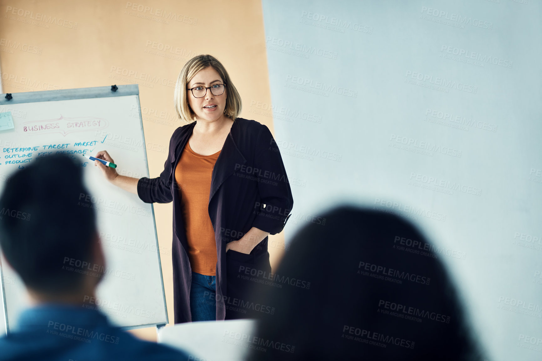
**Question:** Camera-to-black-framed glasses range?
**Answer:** 5.3 ft

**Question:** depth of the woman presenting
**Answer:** 5.2 ft

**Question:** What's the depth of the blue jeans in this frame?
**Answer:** 5.4 ft

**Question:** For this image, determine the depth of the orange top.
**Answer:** 5.3 ft

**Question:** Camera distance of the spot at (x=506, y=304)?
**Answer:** 5.3 ft

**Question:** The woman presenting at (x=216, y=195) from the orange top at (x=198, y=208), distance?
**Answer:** 0.3 ft

